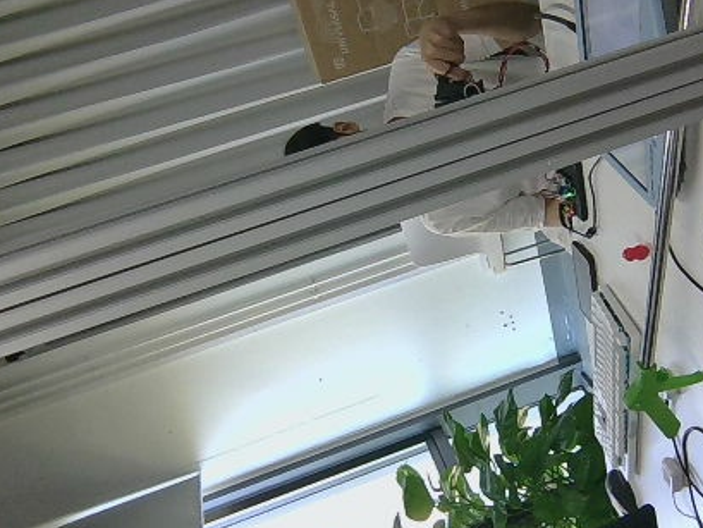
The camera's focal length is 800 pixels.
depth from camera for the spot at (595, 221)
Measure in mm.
1265

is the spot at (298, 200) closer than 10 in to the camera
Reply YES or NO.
NO.

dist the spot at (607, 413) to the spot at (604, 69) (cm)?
109.4

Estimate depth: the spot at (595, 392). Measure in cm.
153.4

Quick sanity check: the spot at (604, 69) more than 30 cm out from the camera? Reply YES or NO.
YES.

